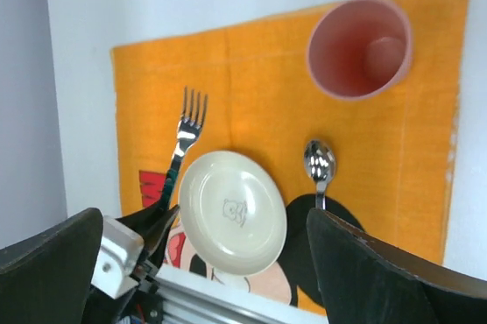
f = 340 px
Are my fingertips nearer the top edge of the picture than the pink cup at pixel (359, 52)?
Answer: No.
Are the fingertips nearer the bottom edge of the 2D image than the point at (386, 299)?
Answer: No.
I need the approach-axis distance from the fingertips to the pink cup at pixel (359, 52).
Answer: About 27.5 centimetres.
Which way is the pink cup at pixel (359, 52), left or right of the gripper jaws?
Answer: Right.
